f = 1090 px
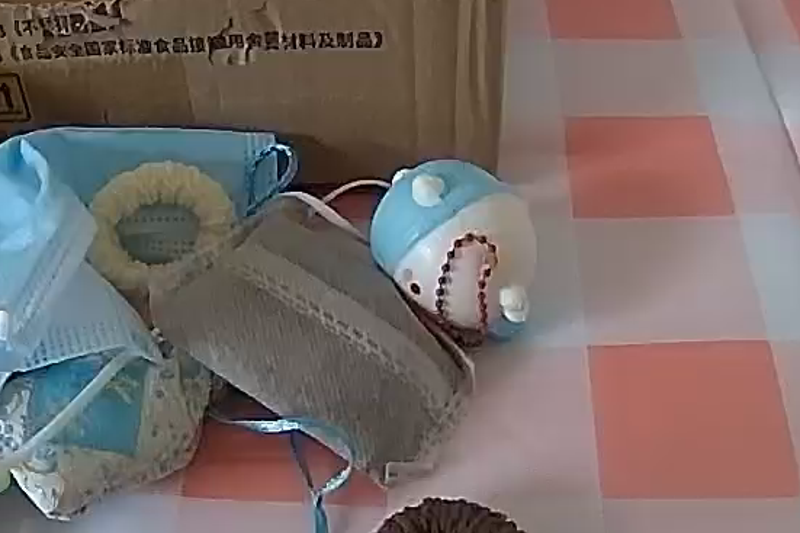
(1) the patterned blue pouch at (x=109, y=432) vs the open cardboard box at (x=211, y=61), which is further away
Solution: the open cardboard box
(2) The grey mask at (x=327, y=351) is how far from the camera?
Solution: 28.8 cm
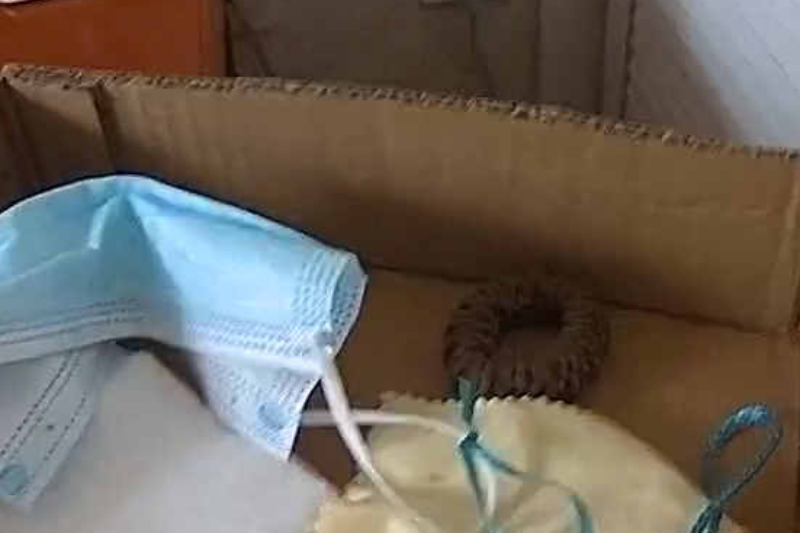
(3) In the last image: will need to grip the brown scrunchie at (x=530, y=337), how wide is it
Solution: 4.3 cm
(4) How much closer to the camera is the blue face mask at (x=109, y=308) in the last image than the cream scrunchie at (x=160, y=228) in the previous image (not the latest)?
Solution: 4.7 cm
